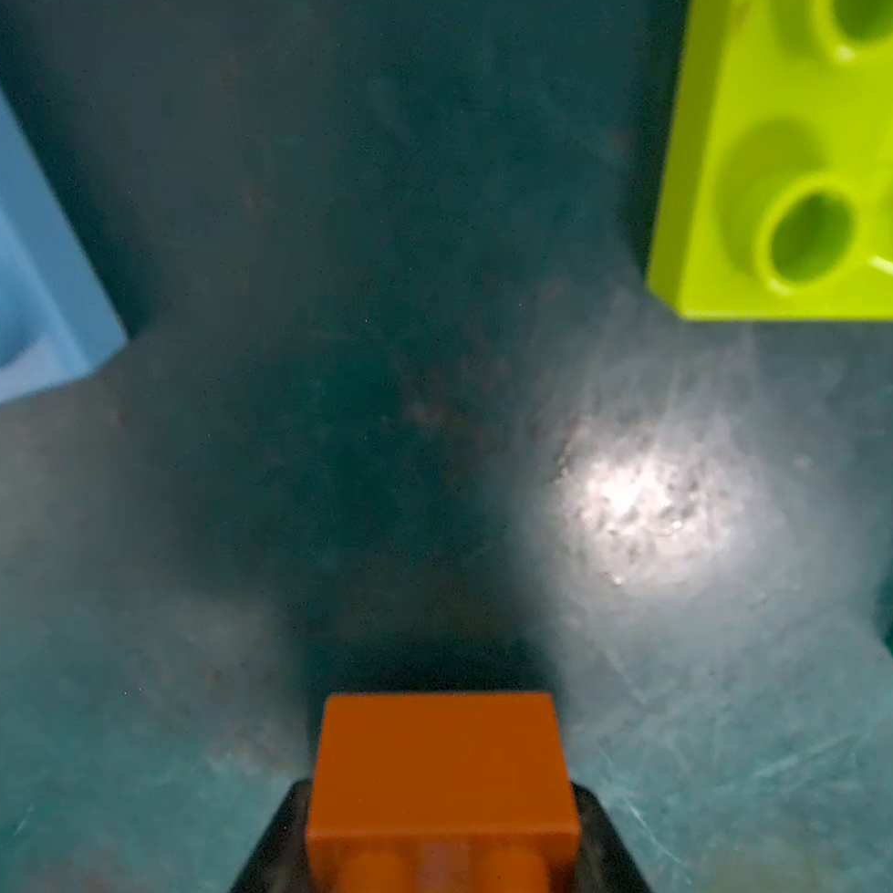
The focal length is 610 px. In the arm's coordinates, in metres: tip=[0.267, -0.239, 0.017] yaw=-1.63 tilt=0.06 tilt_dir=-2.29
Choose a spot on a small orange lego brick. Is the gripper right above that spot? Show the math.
Small orange lego brick: at (444, 828)
Going straight down, the gripper lands at: (444, 824)
Error right in the picture ≈ 0.000 m
Error up in the picture ≈ 0.019 m
Picture right, in the arm's axes = (cos(yaw), sin(yaw)) = (cos(-1.63), sin(-1.63)) = (-0.059, -0.998)
Picture up, in the arm's axes = (-sin(yaw), cos(yaw)) = (0.998, -0.059)
Move = error right * picture right + error up * picture up = 0.000 * (-0.059, -0.998) + 0.019 * (0.998, -0.059) = (0.019, -0.001) m
Goal = tip + move = (0.267, -0.239) + (0.019, -0.001) = (0.286, -0.240) m
Distance to move = sqrt(0.019^2 + (-0.001)^2) = 0.019 m
Lined up (within 0.02 m)? 0.019 < 0.02, so yes
